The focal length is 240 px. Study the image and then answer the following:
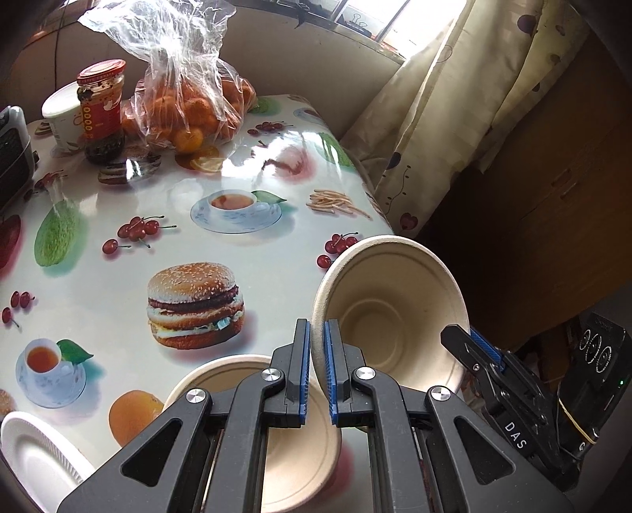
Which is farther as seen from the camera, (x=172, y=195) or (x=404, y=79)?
(x=404, y=79)

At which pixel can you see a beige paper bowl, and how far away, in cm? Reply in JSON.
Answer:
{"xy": [390, 311], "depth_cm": 18.5}

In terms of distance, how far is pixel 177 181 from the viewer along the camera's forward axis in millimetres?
253

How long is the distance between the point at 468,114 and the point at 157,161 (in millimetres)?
537

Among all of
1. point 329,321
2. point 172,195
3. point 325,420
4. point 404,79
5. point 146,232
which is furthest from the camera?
point 404,79

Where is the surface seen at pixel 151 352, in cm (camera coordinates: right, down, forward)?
(-14.1, 7.6, 16.6)

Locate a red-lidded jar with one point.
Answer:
(100,115)

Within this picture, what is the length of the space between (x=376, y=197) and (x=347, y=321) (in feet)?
1.303

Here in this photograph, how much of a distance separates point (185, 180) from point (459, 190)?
897 mm

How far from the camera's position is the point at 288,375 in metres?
0.081

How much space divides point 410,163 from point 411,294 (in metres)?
0.375

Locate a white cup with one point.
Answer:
(63,115)

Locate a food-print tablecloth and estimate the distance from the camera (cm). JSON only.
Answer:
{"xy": [118, 284], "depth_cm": 17.5}

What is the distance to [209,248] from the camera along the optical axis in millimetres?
236

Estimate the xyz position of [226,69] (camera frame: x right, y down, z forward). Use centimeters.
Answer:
(-13.5, -30.1, 26.4)

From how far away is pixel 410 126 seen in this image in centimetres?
39.1

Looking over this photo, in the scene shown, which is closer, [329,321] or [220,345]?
[329,321]

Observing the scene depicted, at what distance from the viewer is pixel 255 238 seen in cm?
26.5

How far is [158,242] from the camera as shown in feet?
0.695

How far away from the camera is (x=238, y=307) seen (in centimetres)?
22.2

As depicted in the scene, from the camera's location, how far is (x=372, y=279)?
0.172 m
